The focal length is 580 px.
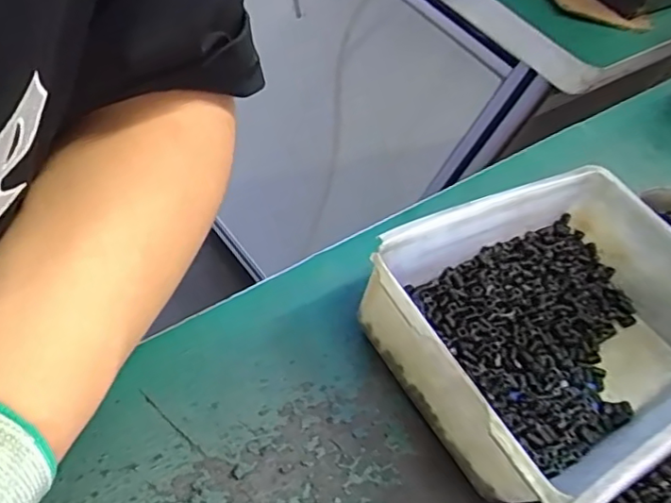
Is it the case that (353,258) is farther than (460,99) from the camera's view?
No

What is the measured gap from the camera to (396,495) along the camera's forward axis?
26.7cm

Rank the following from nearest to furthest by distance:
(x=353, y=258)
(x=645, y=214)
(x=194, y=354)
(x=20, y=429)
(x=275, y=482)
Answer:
(x=20, y=429)
(x=275, y=482)
(x=194, y=354)
(x=353, y=258)
(x=645, y=214)

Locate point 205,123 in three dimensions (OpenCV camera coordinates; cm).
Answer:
(-6.2, -6.1, 27.3)

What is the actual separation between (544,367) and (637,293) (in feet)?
0.31

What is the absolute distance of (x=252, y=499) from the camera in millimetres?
241

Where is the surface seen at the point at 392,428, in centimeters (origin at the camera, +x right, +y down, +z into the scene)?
(2.5, 8.5, 28.6)

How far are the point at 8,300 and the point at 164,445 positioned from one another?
0.313 ft

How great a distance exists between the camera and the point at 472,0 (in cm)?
63.5

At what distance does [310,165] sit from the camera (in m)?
0.79

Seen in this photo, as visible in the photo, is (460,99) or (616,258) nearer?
(616,258)

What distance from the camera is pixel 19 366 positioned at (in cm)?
17.6

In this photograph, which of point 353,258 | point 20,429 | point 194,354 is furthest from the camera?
point 353,258

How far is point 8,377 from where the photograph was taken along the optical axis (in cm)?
17.2

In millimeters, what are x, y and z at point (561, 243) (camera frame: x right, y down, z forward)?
(134, -4, 392)

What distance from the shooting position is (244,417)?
10.33 inches

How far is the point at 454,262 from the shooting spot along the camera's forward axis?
0.35 metres

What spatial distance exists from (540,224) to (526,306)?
0.211 feet

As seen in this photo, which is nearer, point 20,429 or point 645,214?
point 20,429

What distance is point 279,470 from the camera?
9.96 inches

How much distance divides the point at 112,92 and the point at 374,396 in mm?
187

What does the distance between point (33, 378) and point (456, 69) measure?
60.3 cm

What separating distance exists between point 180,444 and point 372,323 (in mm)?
113
